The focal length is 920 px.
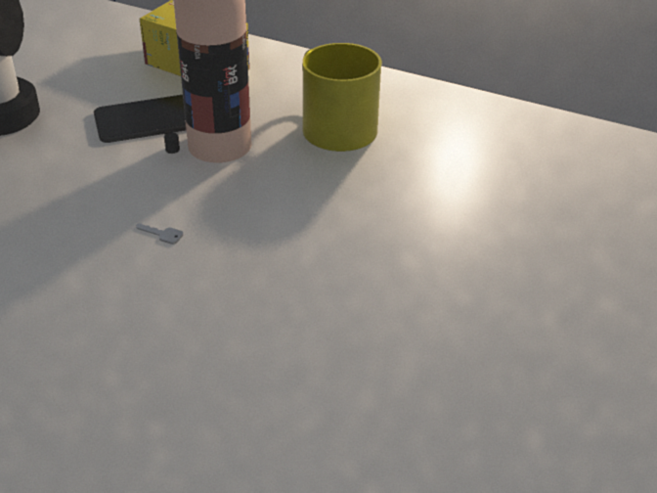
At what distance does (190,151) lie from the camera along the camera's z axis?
3.519ft

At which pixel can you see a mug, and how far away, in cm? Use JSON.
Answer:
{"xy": [340, 102], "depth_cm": 103.8}

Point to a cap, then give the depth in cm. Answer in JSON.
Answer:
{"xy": [171, 143], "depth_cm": 106.3}

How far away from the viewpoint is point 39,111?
3.715 ft

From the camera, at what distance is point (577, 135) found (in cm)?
111.3

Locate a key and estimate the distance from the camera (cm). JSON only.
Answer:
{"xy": [163, 235], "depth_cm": 95.0}

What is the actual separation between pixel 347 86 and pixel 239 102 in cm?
12.3

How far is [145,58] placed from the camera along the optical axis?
1231 millimetres

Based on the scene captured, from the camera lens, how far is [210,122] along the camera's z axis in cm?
102.5

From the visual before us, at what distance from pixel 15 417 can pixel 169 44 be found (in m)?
0.594

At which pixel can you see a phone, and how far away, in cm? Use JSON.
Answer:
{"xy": [140, 118], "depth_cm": 111.6}

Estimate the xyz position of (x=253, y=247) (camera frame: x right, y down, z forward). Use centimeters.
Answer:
(-7.7, 0.1, 94.1)

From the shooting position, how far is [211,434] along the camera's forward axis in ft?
2.475

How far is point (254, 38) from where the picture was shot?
4.265 feet

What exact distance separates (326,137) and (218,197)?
0.153 metres

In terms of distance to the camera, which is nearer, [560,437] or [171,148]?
[560,437]

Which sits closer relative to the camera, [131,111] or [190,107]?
[190,107]

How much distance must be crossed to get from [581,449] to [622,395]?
75mm

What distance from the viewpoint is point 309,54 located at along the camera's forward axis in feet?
3.515

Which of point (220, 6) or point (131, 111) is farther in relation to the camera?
point (131, 111)

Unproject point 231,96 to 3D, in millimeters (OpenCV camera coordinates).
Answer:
(-108, -166, 1010)
